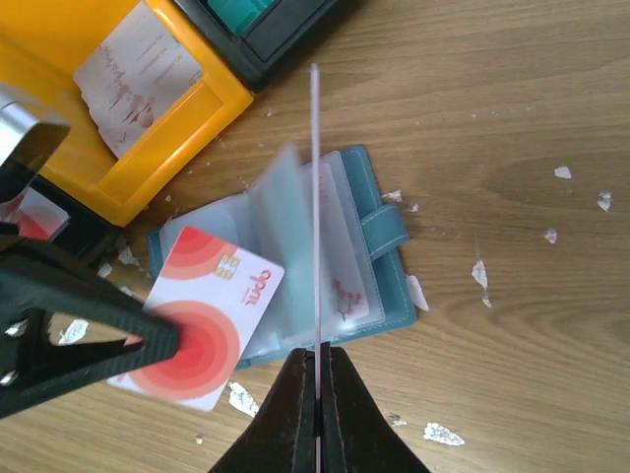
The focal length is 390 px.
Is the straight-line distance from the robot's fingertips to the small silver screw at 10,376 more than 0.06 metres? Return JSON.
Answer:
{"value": true}
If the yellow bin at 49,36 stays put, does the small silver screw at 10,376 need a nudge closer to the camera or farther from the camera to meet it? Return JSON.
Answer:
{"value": "farther"}
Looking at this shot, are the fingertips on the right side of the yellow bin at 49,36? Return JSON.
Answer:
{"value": true}
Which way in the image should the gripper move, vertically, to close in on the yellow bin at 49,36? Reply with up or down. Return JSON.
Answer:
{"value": "up"}
